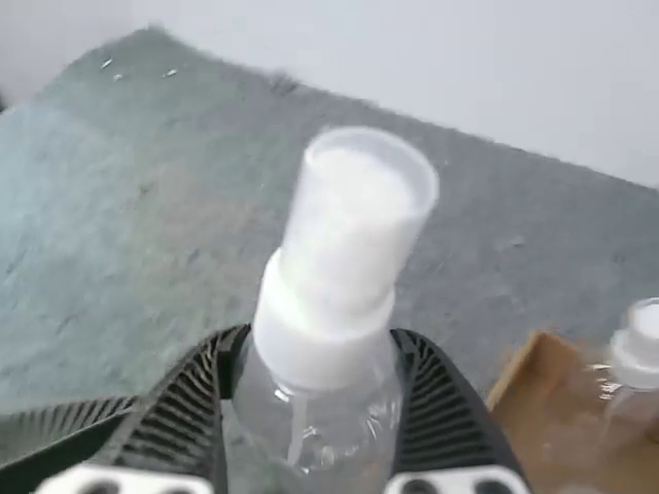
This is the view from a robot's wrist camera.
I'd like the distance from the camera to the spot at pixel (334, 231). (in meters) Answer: 0.080 m, roughly.
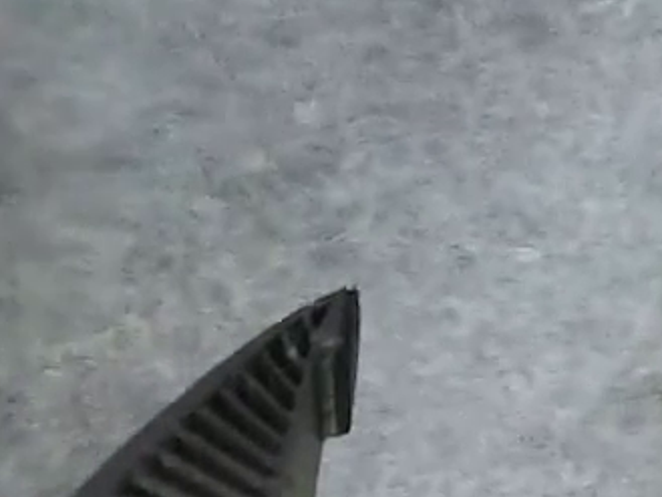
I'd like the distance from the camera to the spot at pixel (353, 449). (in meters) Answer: 0.279 m, roughly.
